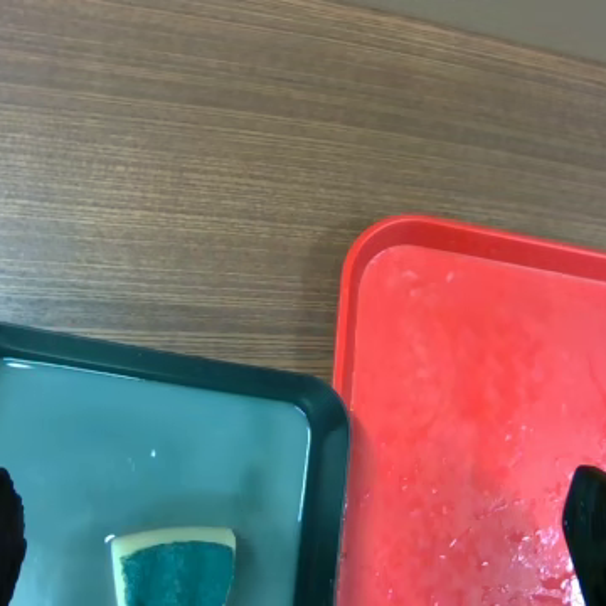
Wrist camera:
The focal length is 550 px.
[request] How does the arm need to move the fingertips, in the gripper frame, to reach the sponge? Measure in mm. Use a full sentence.
[reply] From the current fingertip position, the sponge is reached by moving 51 mm left, 126 mm down and 87 mm forward.
[request] how much left or right till im lined up with the tray @ x=145, y=438
Measure in mm. Use a full sentence.
[reply] Measured left/right from the fingertips, the tray @ x=145, y=438 sits 72 mm left.
[request] Looking at this photo, what's the depth of the tray @ x=145, y=438? Measure in mm. Use a full sentence.
[reply] The distance between the camera and the tray @ x=145, y=438 comes out to 268 mm.
